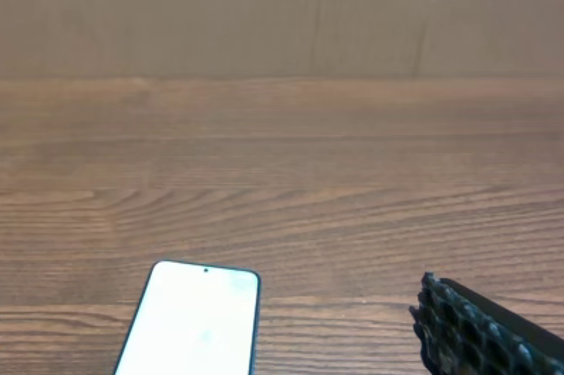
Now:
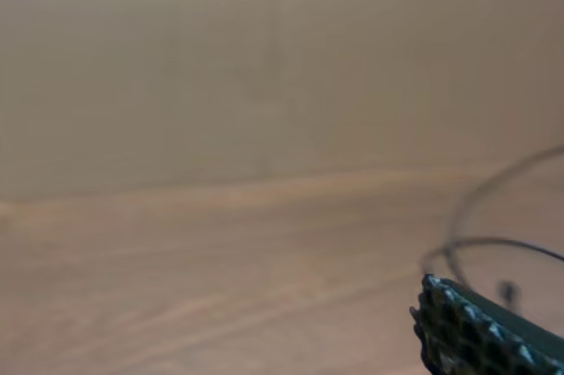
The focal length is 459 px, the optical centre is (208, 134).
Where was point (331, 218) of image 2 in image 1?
[493, 123]
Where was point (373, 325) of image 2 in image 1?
[543, 239]
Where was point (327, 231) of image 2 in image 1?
[487, 136]
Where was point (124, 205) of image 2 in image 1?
[259, 91]
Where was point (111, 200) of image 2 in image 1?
[246, 85]
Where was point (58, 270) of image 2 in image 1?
[195, 144]
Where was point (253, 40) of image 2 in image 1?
out of view
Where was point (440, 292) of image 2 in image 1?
on the gripper
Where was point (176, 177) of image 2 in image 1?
[314, 68]
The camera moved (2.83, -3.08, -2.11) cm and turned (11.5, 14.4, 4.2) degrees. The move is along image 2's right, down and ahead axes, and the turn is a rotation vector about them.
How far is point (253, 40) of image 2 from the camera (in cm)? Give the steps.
In image 1: out of view, so can't triangulate
Depth ≈ 64.8 cm
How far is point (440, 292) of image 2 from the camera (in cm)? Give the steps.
In image 1: it moves with the camera, so can't triangulate
Depth ≈ 9.1 cm
